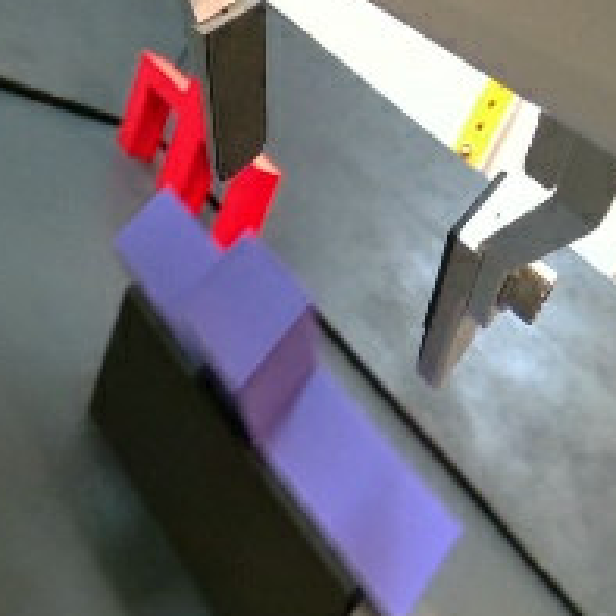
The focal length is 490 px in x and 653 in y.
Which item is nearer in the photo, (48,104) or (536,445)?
(536,445)

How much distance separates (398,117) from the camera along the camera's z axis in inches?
19.99

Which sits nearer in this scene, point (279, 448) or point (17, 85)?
point (279, 448)

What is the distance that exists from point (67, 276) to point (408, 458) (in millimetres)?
235

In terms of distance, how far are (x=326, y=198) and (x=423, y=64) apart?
0.31 metres

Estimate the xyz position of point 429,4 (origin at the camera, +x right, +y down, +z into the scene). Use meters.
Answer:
(0.017, -0.031, 0.068)

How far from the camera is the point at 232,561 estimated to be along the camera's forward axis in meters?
0.17

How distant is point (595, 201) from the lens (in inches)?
3.35

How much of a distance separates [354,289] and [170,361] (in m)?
0.26

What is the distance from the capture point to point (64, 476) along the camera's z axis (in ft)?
0.58

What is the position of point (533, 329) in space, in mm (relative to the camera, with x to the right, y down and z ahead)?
(183, 14, 401)

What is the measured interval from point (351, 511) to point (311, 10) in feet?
2.14

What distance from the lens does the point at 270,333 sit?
143 mm

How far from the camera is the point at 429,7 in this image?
6.8 centimetres

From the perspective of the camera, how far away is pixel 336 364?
38.4 centimetres

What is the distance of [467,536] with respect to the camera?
1.033 ft

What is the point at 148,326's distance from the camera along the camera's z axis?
0.605 feet

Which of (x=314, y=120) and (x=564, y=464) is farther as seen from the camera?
(x=314, y=120)

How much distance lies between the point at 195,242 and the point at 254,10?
0.254 ft

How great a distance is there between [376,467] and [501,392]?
25.5 centimetres

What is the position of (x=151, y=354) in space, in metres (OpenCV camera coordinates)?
(-0.059, 0.013, 0.184)

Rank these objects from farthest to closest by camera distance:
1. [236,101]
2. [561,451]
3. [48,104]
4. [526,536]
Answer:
[48,104], [561,451], [526,536], [236,101]

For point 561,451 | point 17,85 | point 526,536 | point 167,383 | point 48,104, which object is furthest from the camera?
point 48,104
